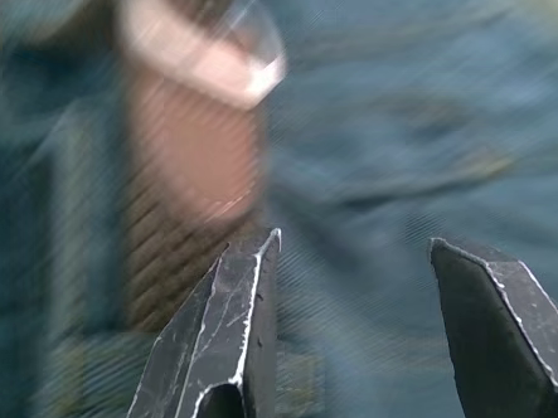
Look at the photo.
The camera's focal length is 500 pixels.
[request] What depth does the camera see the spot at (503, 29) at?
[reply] Roughly 24.9 centimetres.
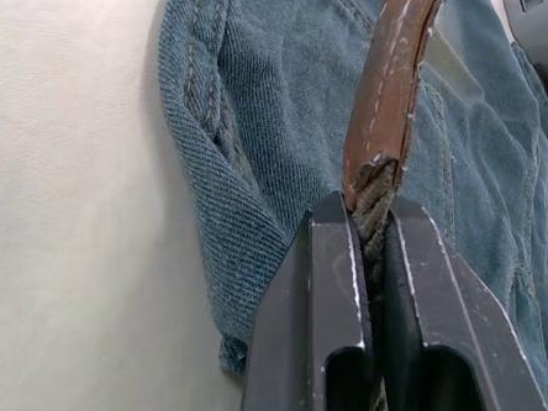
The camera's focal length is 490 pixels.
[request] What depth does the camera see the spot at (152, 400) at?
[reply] Roughly 9.2 centimetres.
